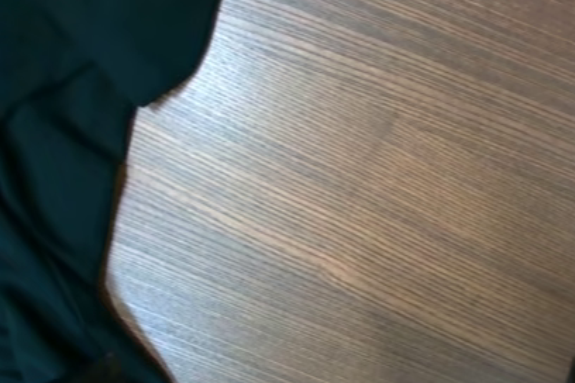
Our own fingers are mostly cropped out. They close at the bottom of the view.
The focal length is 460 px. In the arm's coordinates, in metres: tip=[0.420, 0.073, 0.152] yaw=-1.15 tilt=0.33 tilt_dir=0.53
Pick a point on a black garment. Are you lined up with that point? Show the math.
Black garment: at (44, 45)
Going straight down, the gripper lands at: (355, 238)
Offset right in the image: about -0.165 m
Offset up in the image: about 0.102 m
Image right, in the arm's axes = (cos(yaw), sin(yaw)) = (cos(-1.15), sin(-1.15)) = (0.408, -0.913)
Image up, in the arm's axes = (-sin(yaw), cos(yaw)) = (0.913, 0.408)
Move = offset right * image right + offset up * image up = -0.165 * (0.408, -0.913) + 0.102 * (0.913, 0.408) = (0.026, 0.192) m
Target = tip + move = (0.420, 0.073) + (0.026, 0.192) = (0.446, 0.265) m
Length of the move = sqrt(0.026^2 + 0.192^2) = 0.194 m
Lined up (within 0.02 m)? 0.194 >= 0.02, so no
